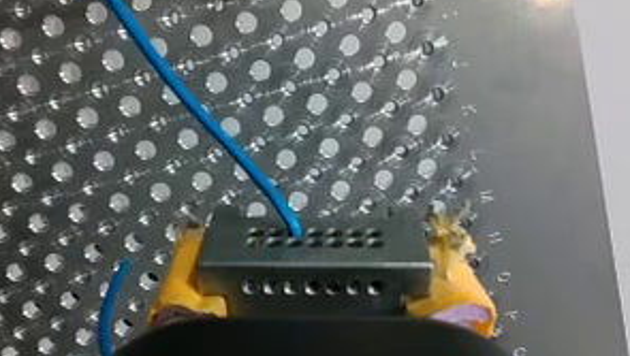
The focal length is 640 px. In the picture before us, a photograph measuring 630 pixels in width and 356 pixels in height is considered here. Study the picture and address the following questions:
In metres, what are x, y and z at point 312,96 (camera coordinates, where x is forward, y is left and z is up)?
(0.280, 0.001, 0.035)

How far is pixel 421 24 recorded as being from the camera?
0.888 ft

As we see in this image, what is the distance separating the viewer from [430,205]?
29.0cm

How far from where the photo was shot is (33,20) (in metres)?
0.28

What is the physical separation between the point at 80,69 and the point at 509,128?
0.617ft

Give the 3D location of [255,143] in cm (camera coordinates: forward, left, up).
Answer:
(28.6, 2.7, 1.5)

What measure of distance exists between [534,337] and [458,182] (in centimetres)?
8.7

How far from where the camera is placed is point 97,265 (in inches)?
11.92

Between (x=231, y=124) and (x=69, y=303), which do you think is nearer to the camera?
(x=231, y=124)

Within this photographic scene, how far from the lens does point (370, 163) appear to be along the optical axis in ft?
0.94

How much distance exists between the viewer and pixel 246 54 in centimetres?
27.7

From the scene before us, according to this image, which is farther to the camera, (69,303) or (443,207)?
(69,303)

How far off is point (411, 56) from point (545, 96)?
0.197ft

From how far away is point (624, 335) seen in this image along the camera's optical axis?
0.30 meters

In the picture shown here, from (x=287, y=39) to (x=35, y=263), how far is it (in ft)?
0.52

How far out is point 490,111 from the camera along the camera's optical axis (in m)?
0.28

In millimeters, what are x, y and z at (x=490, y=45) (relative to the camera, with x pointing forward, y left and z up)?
(272, -73, 55)

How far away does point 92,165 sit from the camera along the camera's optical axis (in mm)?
291

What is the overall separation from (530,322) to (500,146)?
0.288 ft

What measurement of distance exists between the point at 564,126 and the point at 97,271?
0.733 ft
